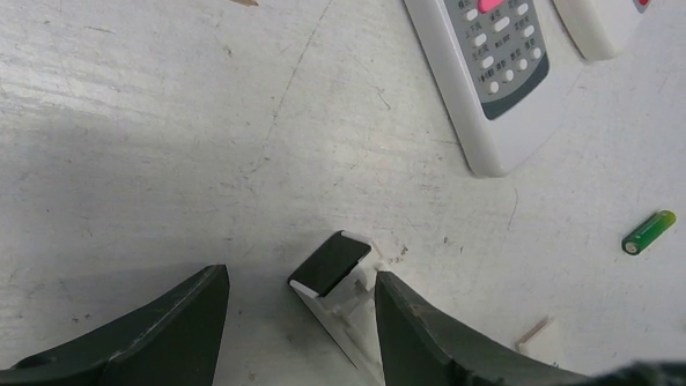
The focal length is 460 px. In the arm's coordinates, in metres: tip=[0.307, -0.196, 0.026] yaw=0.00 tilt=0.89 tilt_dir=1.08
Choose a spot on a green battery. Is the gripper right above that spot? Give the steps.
Green battery: pixel (661, 221)
Going straight down, the gripper lands at: (278, 270)
Offset right in the picture ≈ 0.252 m
Offset up in the picture ≈ 0.004 m
Picture right, in the arm's axes = (cos(yaw), sin(yaw)) = (cos(0.00), sin(0.00)) = (1.000, 0.000)
Picture up, in the arm's axes = (-sin(yaw), cos(yaw)) = (0.000, 1.000)
Move = offset right * picture right + offset up * picture up = 0.252 * (1.000, 0.000) + 0.004 * (0.000, 1.000) = (0.252, 0.004) m
Goal = tip + move = (0.307, -0.196) + (0.252, 0.004) = (0.559, -0.192) m
Distance to move = sqrt(0.252^2 + 0.004^2) = 0.252 m
Lined up (within 0.02 m)? 0.252 >= 0.02, so no
